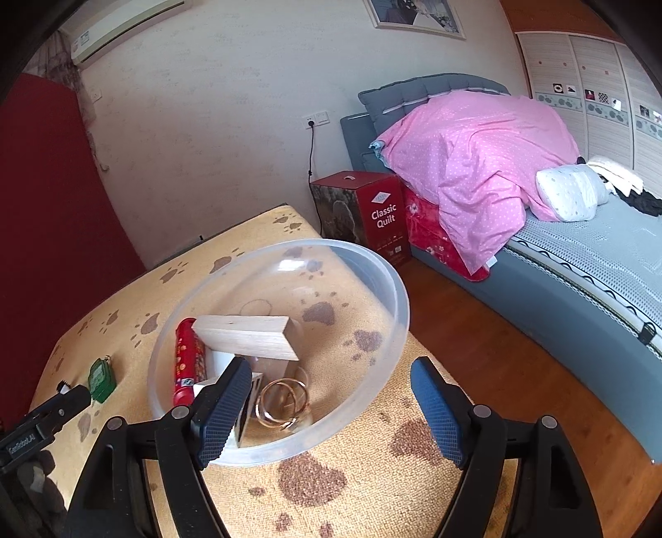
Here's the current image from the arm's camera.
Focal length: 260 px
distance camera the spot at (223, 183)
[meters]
about 1.361 m
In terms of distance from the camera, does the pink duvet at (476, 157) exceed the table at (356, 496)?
yes
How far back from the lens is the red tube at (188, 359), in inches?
about 6.7 in
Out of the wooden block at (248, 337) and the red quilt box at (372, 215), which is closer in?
the wooden block
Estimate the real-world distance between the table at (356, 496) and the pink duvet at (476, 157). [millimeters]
about 1035 mm
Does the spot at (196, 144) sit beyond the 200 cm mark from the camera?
no
